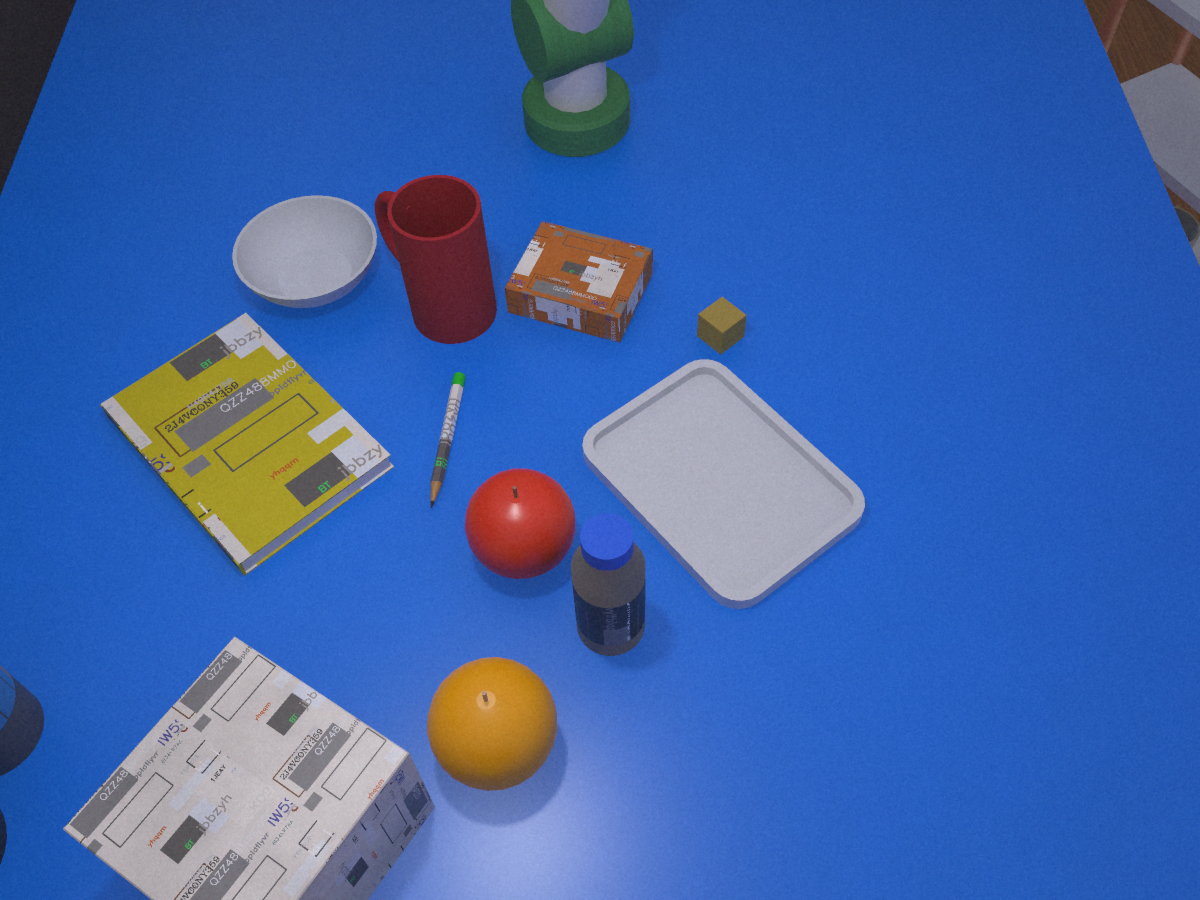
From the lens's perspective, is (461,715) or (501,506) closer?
(461,715)

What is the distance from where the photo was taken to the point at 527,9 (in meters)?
0.894

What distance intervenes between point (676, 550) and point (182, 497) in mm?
338

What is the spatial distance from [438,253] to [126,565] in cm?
29.8

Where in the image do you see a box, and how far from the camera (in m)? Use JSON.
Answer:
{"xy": [579, 281], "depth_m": 0.865}

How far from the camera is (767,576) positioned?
73.9 cm

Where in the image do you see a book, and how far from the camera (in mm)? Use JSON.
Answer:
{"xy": [247, 441], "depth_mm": 807}

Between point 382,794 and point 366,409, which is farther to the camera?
point 366,409

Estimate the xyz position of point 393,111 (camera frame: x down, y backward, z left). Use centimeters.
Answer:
(-30.3, -102.7, 18.5)

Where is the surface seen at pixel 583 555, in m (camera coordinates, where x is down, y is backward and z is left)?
(0.060, -0.648, 0.009)

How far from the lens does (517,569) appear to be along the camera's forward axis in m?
0.719

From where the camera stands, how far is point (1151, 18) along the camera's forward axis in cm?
230.6

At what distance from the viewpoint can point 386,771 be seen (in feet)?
1.938

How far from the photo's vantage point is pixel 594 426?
2.658ft

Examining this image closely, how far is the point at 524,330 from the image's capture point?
877 millimetres

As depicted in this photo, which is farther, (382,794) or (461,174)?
(461,174)

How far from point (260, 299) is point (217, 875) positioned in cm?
47.9

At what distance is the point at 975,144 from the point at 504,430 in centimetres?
48.7

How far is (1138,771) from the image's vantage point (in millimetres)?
673
